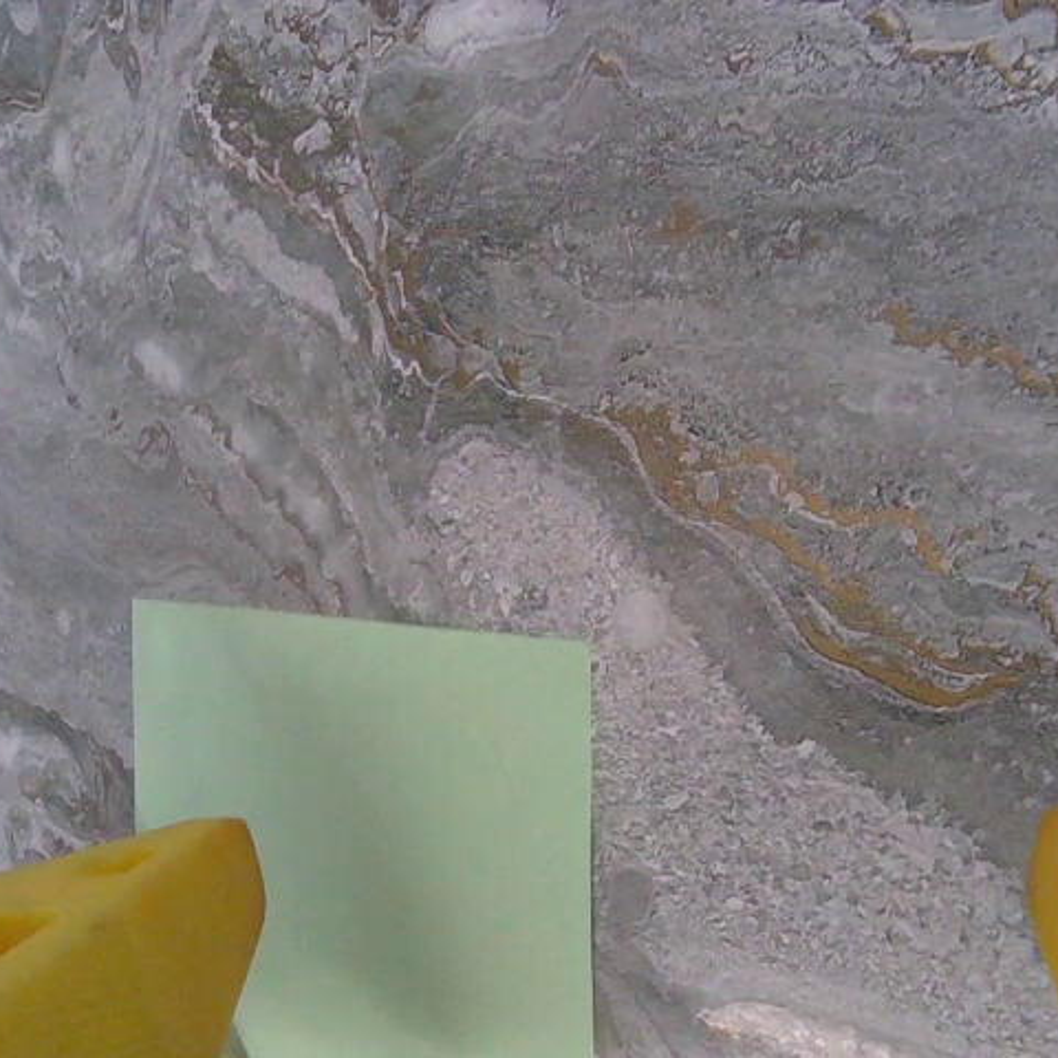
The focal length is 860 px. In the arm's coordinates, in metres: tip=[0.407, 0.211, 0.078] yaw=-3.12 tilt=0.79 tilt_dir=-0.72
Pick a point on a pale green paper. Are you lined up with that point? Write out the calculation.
Pale green paper: at (402, 765)
Going straight down, the gripper lands at: (859, 759)
Gap right in the picture: about -0.114 m
Gap up in the picture: about -0.014 m
Picture right, in the arm's axes = (cos(yaw), sin(yaw)) = (cos(-3.12), sin(-3.12)) = (-1.000, -0.022)
Picture up, in the arm's axes = (-sin(yaw), cos(yaw)) = (0.022, -1.000)
Move = gap right * picture right + gap up * picture up = -0.114 * (-1.000, -0.022) + (-0.014) * (0.022, -1.000) = (0.114, 0.017) m
Target = tip + move = (0.407, 0.211) + (0.114, 0.017) = (0.521, 0.228) m
Length of the move = sqrt(0.114^2 + 0.017^2) = 0.115 m
Lined up (within 0.02 m)? 0.115 >= 0.02, so no
